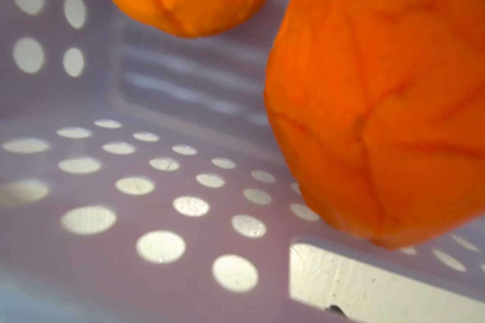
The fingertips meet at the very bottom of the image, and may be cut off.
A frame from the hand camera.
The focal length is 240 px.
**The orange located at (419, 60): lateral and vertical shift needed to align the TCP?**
Right: 1 inch, then up: 3 inches.

